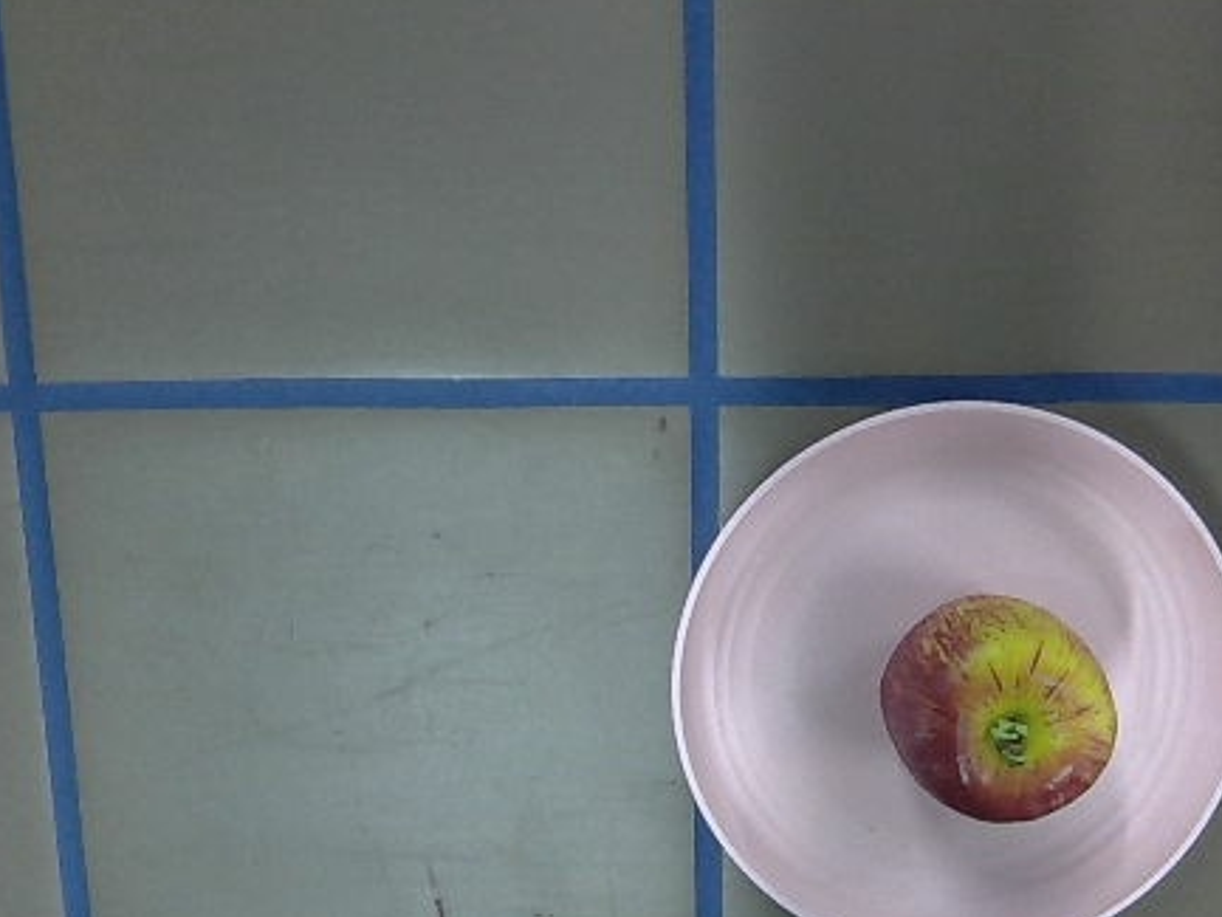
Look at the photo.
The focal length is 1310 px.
### Hey, quick one: is the apple or the plate at (805, 737) the smaller object in real life?
The apple.

### Would a person carrying the plate at (805, 737) over to the apple have to move it toward the right or the left side of the photo?
Right.

